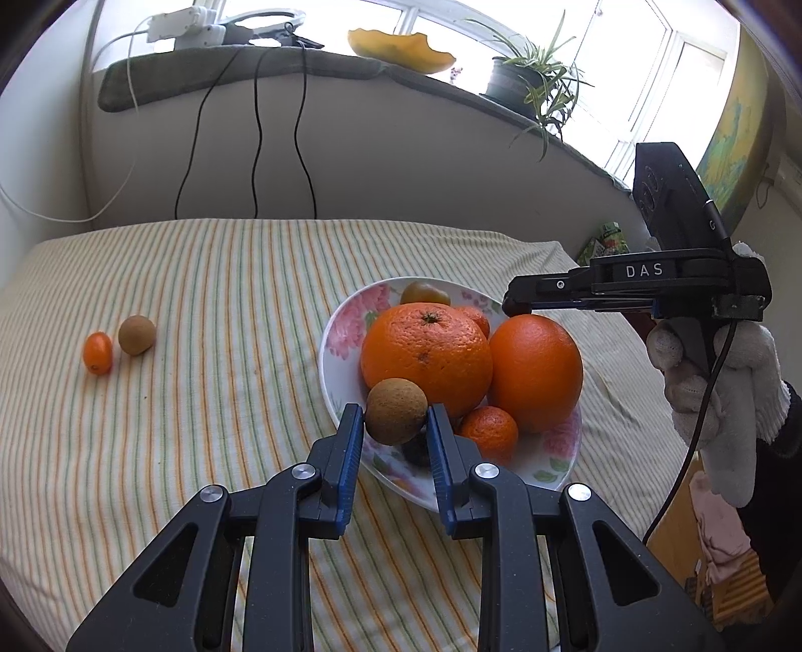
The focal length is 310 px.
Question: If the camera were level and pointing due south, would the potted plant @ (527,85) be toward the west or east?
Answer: West.

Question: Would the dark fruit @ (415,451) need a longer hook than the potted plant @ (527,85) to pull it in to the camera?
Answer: No.

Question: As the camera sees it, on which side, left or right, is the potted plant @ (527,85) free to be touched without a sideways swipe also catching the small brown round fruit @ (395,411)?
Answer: Right.

